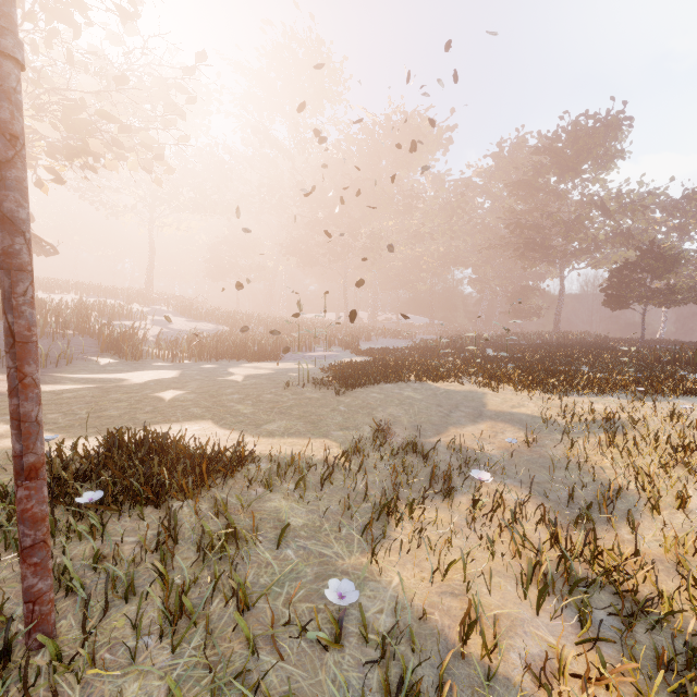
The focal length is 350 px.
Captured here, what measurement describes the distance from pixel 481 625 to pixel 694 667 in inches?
68.5

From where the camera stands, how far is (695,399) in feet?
31.0

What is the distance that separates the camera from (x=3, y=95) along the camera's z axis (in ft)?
6.79

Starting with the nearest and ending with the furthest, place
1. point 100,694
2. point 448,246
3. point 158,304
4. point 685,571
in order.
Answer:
1. point 100,694
2. point 685,571
3. point 158,304
4. point 448,246

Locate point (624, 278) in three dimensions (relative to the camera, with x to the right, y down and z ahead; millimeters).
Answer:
(25090, -6384, 31672)

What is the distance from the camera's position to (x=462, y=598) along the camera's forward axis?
3.10m

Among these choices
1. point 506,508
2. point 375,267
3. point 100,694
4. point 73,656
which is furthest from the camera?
point 375,267

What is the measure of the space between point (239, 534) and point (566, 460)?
6.18 metres

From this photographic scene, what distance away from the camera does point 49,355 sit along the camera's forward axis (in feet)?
43.7

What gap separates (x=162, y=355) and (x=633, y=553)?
1886 cm

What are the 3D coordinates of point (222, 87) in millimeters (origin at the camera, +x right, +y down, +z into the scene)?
(-15058, -31224, 41719)

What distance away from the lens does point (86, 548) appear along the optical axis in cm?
323

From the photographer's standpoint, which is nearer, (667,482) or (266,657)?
(266,657)

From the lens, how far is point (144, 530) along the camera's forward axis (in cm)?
353

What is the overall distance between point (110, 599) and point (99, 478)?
2136 millimetres

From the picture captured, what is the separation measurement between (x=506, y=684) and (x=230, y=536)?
2614 mm

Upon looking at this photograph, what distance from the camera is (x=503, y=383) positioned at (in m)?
11.1

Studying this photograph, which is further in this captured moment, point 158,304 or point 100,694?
point 158,304

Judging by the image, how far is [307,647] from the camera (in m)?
2.46

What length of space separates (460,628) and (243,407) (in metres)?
7.25

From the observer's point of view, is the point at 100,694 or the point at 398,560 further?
the point at 398,560

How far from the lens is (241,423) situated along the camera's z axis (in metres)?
7.66

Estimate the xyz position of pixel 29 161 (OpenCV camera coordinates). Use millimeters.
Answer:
(-14125, -8282, 15453)
